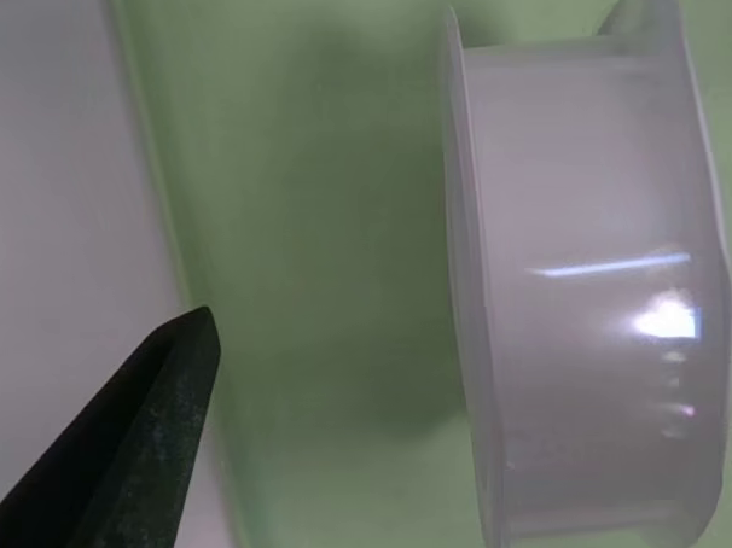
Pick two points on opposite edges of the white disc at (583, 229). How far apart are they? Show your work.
Physical size ≈ 7.7 cm
Edge pixels: (560, 40), (620, 530)
Size in pixels = √((620 − 560)² + (530 − 40)²) = 494 px
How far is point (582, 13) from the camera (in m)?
0.201
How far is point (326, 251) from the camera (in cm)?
20.7
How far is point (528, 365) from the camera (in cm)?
10.8
